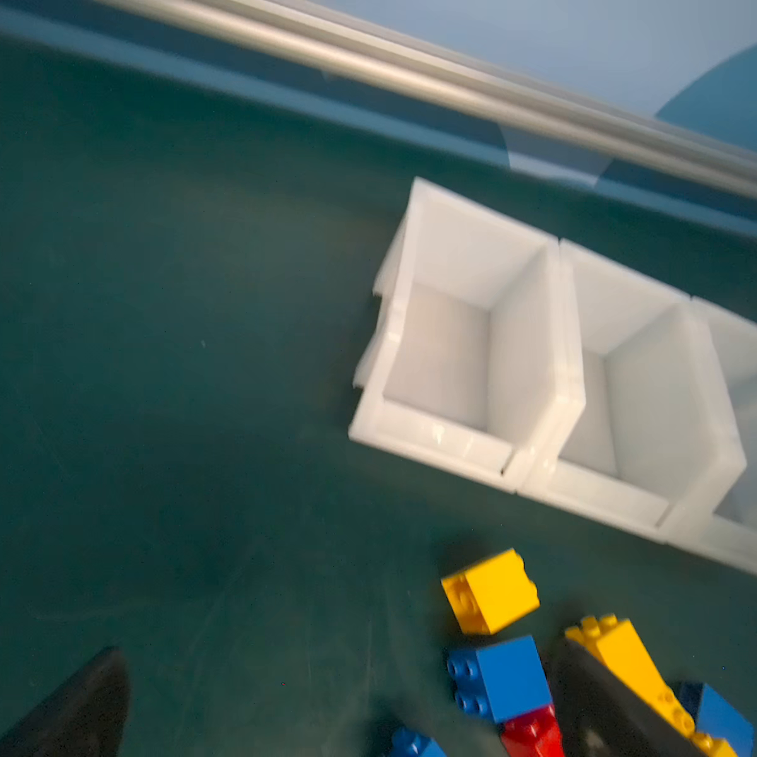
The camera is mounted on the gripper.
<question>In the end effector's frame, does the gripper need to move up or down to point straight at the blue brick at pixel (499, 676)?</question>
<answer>down</answer>
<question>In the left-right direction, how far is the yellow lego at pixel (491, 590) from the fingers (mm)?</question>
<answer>right by 87 millimeters</answer>
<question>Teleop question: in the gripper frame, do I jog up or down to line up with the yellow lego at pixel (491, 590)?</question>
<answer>down</answer>
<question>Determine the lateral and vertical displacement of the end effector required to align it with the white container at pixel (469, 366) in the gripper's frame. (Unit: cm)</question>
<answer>right by 10.7 centimeters and down by 5.3 centimeters</answer>
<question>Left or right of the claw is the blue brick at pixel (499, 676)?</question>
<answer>right</answer>
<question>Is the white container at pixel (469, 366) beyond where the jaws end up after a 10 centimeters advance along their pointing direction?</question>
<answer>yes</answer>
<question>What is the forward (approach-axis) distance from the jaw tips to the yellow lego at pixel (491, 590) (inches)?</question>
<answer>about 4.2 inches</answer>
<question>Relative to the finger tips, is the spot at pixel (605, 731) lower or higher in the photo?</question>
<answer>lower</answer>
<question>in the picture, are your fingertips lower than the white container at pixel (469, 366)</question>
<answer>yes</answer>
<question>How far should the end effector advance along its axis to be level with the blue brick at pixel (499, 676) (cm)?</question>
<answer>about 7.4 centimeters</answer>
